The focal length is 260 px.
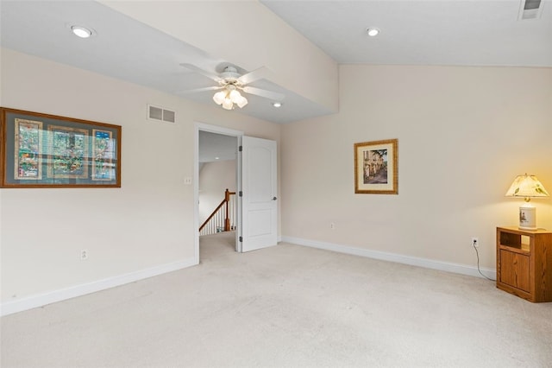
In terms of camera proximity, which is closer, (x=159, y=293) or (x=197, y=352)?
(x=197, y=352)

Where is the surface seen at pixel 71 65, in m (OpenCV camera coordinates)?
(-2.26, -1.31, 2.81)

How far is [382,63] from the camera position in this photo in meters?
4.12

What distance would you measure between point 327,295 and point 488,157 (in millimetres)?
2768

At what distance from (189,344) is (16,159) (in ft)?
7.97

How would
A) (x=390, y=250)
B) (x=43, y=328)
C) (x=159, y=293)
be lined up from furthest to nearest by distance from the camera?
(x=390, y=250)
(x=159, y=293)
(x=43, y=328)

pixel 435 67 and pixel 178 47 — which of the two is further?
pixel 435 67

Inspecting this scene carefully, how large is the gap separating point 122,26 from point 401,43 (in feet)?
10.5

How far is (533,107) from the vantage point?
3086 mm

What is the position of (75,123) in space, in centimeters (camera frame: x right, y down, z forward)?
(-225, -68, 287)

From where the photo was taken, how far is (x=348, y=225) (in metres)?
4.60

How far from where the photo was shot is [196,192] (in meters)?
4.01

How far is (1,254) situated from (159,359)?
6.50 ft

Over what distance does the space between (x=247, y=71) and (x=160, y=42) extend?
37.3 inches

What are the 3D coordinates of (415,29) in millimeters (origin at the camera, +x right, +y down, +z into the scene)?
(1613, -1782, 2953)

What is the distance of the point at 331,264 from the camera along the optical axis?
12.9 feet

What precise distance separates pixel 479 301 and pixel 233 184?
8479 mm

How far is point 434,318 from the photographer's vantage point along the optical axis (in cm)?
233

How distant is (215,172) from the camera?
1098 centimetres

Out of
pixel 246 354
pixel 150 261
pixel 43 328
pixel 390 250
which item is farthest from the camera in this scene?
pixel 390 250

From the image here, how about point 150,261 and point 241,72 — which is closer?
point 241,72

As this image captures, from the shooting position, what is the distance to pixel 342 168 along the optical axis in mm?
4680

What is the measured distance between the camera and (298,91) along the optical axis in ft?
12.0
